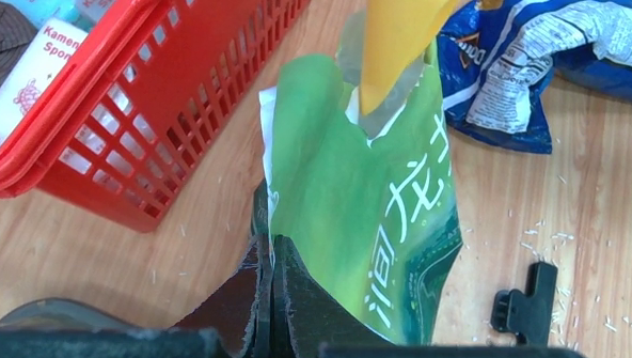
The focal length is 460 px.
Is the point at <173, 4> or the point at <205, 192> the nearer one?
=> The point at <173, 4>.
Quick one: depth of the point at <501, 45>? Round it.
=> 0.42 metres.
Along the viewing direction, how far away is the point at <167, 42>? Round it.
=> 0.29 metres.
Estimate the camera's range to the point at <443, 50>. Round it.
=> 0.45 metres.
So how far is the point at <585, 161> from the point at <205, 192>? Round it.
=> 0.36 metres.
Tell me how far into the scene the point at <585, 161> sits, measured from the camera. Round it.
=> 0.46 metres.
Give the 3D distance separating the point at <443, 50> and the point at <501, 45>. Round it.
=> 0.05 metres.
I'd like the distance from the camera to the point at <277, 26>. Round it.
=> 0.47 metres.
